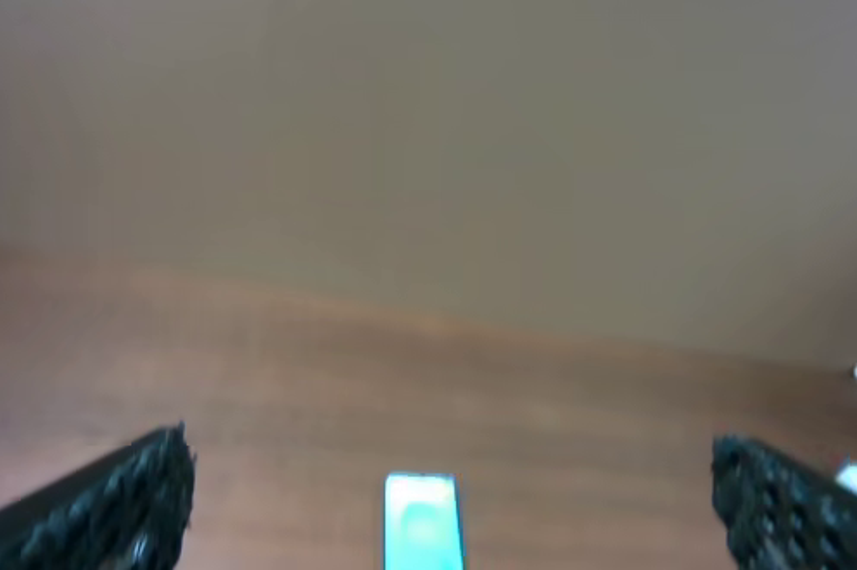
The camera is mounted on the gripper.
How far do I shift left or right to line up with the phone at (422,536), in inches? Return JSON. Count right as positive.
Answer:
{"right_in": -1.4}
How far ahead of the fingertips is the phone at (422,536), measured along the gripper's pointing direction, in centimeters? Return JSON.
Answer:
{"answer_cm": 26.3}
